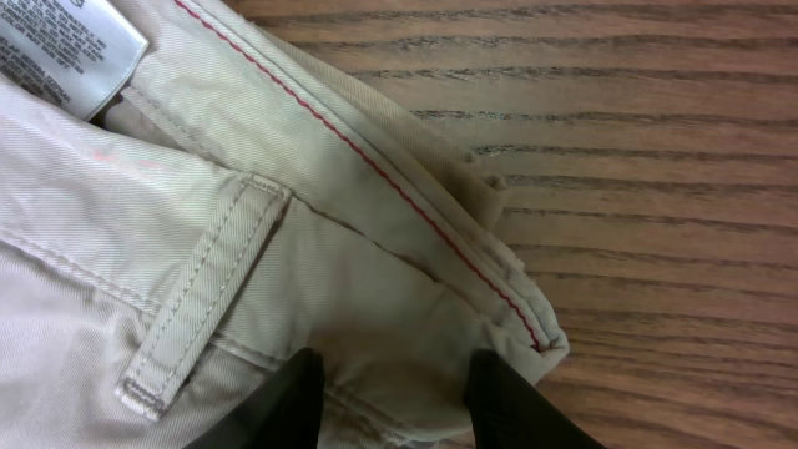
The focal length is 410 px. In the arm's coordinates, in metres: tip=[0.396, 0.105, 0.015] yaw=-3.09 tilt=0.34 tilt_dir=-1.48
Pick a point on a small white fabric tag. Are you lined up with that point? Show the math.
Small white fabric tag: at (56, 45)
Spot straight below the gripper: (395, 345)
Gap right in the image ≈ -0.097 m
Gap up in the image ≈ 0.083 m
Image right, in the arm's axes = (cos(yaw), sin(yaw)) = (cos(-3.09), sin(-3.09)) = (-0.999, -0.052)
Image up, in the arm's axes = (-sin(yaw), cos(yaw)) = (0.052, -0.999)
Move = gap right * image right + gap up * image up = -0.097 * (-0.999, -0.052) + 0.083 * (0.052, -0.999) = (0.101, -0.078) m
Goal = tip + move = (0.396, 0.105) + (0.101, -0.078) = (0.497, 0.027) m
Distance to move = sqrt(0.101^2 + (-0.078)^2) = 0.128 m
Lined up (within 0.02 m)? 0.128 >= 0.02, so no
